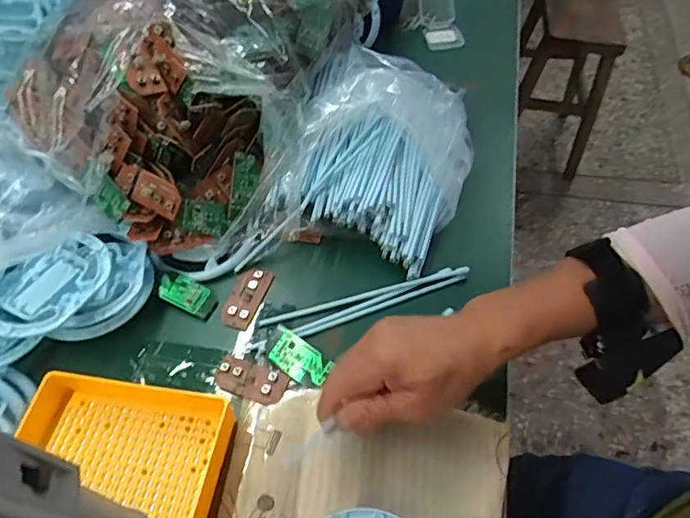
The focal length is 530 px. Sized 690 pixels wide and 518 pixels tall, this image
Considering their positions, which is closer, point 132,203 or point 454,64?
point 132,203

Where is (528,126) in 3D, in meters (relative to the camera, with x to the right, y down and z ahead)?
(0.556, -0.400, 1.601)

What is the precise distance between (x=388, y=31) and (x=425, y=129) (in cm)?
24.3

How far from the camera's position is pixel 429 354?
13.75 inches

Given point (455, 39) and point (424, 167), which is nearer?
point (424, 167)

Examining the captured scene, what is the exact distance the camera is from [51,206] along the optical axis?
0.476 m

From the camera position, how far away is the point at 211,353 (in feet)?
1.496

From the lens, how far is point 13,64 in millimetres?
500

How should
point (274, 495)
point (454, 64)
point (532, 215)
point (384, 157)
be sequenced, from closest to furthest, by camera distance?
point (274, 495)
point (384, 157)
point (454, 64)
point (532, 215)

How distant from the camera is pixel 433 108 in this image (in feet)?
1.807

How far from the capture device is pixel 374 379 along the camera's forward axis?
0.349 metres

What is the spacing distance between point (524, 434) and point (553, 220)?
58.6cm

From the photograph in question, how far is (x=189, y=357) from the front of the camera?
45.5 centimetres

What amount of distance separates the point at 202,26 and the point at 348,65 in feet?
0.503

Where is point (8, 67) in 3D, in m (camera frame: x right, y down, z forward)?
(-0.317, -0.180, 0.498)

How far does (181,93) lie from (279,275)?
19.2cm

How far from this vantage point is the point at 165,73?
1.563 ft

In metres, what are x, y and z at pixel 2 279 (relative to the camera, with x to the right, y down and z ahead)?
(-0.285, 0.017, 0.442)

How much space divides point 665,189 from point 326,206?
1338mm

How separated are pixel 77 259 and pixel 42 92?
0.528ft

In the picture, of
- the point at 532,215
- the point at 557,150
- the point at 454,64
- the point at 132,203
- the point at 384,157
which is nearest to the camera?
the point at 132,203

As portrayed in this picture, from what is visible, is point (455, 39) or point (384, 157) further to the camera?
point (455, 39)

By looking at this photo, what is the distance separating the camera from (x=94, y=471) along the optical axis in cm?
39.3
